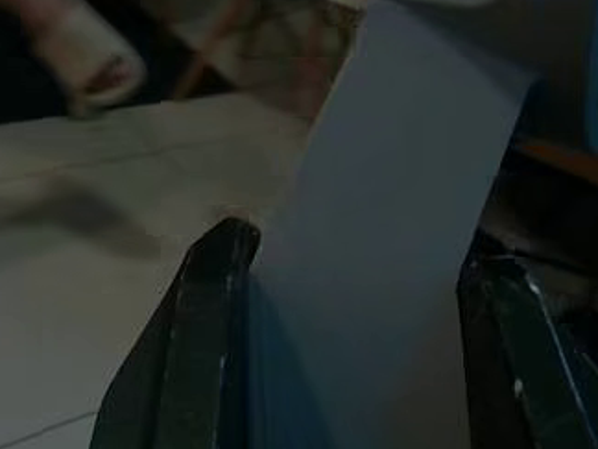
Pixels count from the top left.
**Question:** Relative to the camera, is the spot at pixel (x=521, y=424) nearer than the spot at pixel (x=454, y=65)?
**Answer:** yes

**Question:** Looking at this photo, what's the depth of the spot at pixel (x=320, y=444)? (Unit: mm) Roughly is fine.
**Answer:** 89

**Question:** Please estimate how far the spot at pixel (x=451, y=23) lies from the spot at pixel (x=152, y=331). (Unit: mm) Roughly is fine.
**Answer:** 55

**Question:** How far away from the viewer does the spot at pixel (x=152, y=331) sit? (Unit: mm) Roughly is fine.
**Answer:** 81

